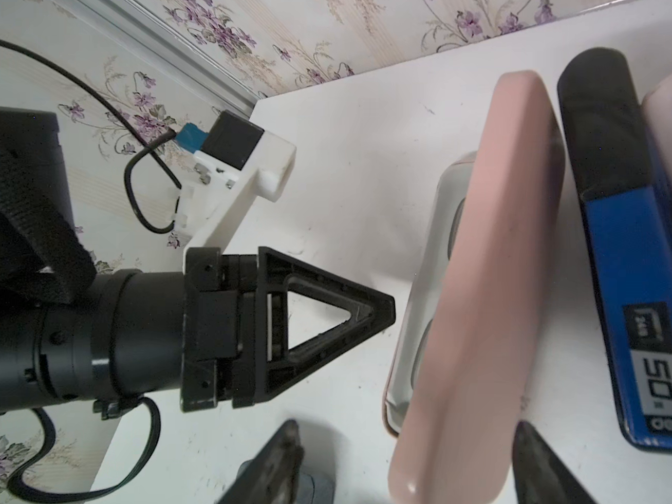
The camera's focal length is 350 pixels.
1. Is the surface at (292, 412) nearer than 20 inches to the camera or not?
yep
2. What is the depth value of the surface at (211, 188) (inches)? Answer in a sentence.
That's 8.2 inches.
3. Of the surface at (523, 434) and the surface at (579, 114), which has the smaller depth? Answer in a sentence.
The nearer one is the surface at (523, 434).
4. From the camera, how far is the surface at (220, 83) (inches)? Tell me briefly.
Estimated at 22.2 inches.
